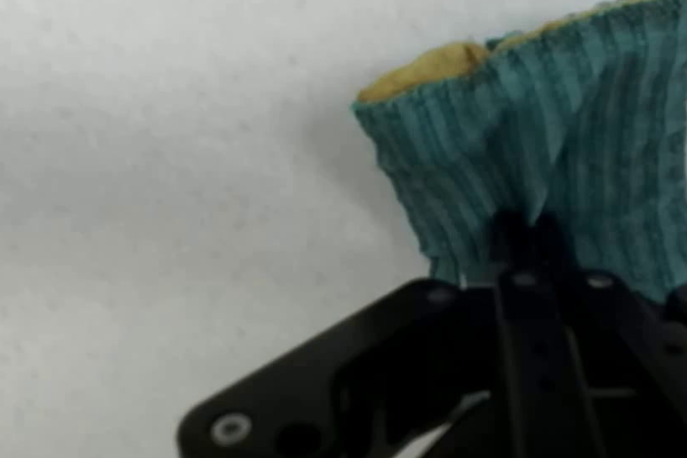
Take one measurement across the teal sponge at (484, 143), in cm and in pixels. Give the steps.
Physical size: about 7.7 cm
Opposite edges: (373, 145), (686, 140)
Apparent size = sqrt((686 - 373)^2 + (145 - 140)^2) = 313 px
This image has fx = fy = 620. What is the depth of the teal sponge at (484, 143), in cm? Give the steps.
Depth = focal length * physical size / apparent size = 620 * 7.7 / 313 = 15.3 cm
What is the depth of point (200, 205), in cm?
18.7
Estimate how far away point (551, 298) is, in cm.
11.9
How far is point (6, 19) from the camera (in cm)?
17.8
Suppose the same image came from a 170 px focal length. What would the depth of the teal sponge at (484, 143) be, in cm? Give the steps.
Depth = focal length * physical size / apparent size = 170 * 7.7 / 313 = 4.2 cm
